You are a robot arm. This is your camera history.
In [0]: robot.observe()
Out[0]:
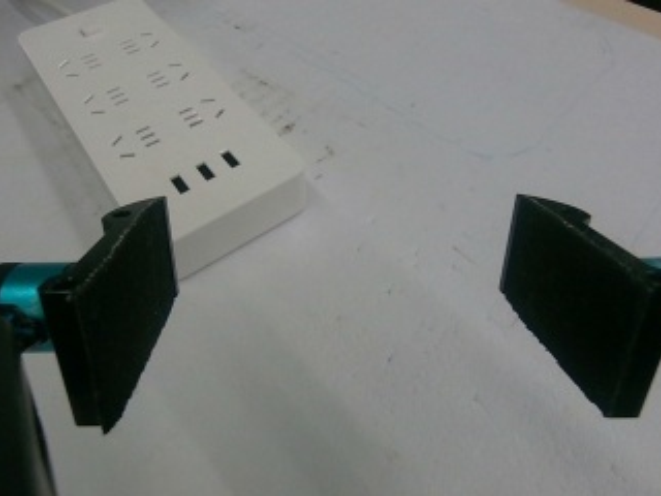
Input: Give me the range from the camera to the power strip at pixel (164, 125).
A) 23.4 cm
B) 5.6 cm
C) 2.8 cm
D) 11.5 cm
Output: A)
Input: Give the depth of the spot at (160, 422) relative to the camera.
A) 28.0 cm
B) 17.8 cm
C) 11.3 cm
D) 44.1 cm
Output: B)
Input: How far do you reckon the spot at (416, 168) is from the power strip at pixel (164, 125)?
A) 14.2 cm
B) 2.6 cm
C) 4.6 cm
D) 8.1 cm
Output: A)
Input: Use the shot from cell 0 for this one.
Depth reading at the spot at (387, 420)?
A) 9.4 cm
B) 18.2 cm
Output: B)
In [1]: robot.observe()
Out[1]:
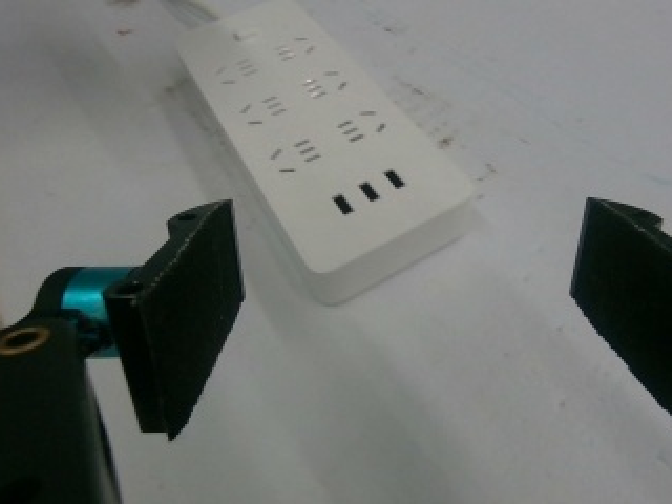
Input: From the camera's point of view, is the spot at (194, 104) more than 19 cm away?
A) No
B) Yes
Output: B)
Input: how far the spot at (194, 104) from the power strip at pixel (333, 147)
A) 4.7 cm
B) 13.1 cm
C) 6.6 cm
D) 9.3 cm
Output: B)
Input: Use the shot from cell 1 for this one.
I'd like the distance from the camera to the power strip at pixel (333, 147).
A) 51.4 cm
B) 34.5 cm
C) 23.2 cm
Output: C)
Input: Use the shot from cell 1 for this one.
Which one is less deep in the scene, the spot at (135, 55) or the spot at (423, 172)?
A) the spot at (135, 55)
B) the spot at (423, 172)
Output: B)
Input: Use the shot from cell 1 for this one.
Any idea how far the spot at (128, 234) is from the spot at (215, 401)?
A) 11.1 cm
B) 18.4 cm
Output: A)
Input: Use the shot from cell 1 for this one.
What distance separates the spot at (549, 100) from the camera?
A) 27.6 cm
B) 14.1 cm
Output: A)
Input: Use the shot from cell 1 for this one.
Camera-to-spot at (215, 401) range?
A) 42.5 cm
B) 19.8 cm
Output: B)
